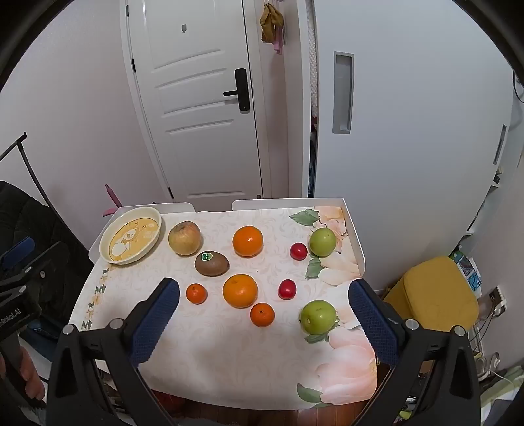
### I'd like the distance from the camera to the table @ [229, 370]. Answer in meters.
0.235 meters.

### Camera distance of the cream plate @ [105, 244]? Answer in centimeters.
41.7 centimeters.

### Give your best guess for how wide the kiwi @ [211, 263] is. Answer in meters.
0.065 meters.

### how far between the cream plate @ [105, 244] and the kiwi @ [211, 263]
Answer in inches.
13.3 inches.

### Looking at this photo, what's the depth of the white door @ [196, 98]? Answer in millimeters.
1012 millimeters.

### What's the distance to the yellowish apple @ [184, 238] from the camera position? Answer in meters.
0.371 meters.

